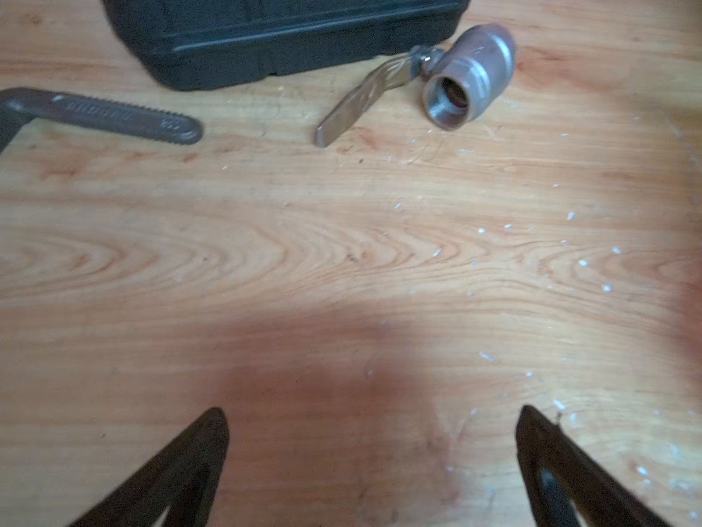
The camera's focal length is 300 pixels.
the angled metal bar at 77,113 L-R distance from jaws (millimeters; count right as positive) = -177
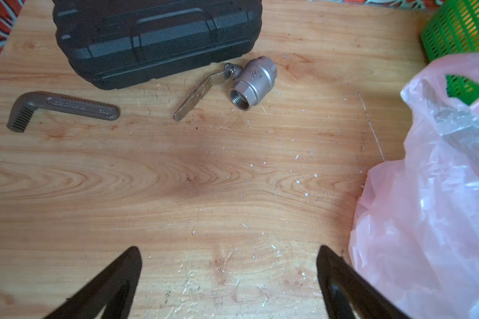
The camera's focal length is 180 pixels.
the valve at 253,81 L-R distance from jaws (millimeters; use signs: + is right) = +35
